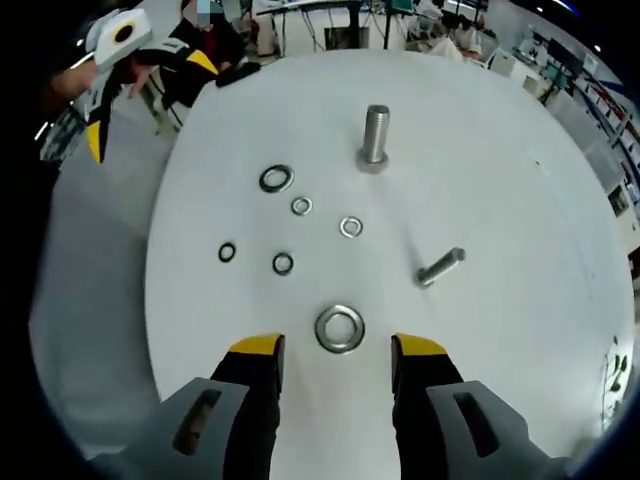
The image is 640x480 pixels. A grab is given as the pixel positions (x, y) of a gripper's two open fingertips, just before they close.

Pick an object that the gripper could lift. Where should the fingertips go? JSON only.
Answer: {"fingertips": [[425, 310], [449, 237]]}

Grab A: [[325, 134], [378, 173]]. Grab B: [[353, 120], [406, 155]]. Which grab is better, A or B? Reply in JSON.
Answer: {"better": "B", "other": "misses"}

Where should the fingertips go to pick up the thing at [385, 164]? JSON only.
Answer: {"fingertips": [[351, 135], [397, 143]]}

